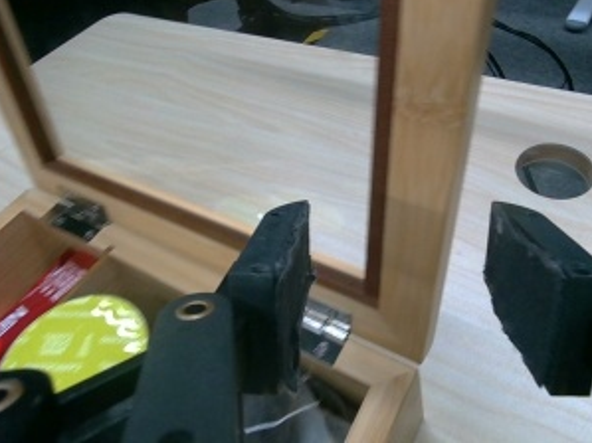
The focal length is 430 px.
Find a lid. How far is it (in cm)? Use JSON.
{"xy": [157, 72], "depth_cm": 43.0}
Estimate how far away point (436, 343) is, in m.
0.226
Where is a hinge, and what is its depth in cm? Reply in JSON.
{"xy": [325, 325], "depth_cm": 16.1}
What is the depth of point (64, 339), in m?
0.171
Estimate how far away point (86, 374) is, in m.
0.163
